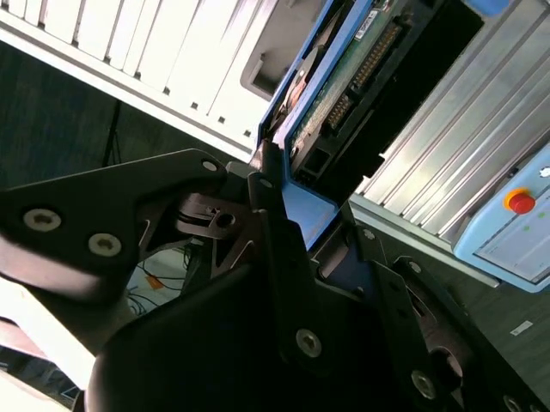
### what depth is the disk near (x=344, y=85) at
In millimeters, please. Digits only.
127

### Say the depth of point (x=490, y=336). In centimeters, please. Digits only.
198.7

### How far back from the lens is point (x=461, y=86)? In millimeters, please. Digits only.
437

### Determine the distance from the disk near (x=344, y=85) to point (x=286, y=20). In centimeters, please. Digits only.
31.7

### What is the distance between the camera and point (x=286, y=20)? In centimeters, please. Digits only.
39.4

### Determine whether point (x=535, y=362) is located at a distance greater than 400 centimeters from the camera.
no

